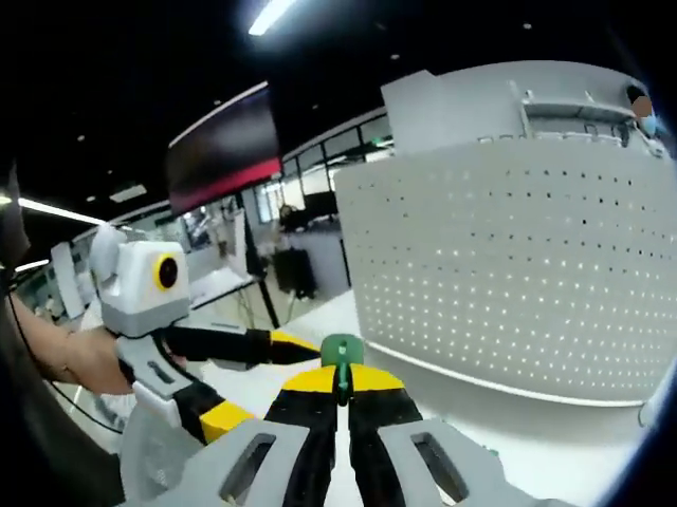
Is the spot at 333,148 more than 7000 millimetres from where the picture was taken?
No

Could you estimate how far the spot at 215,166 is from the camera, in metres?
It's 0.641 metres away.

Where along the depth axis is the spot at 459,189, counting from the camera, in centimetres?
Close to 24.5 centimetres.

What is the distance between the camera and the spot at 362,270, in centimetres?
42.3 centimetres from the camera.

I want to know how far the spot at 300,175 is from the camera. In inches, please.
199.7 inches from the camera.

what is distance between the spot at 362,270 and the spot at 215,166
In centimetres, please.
Best guess: 63.5 centimetres.

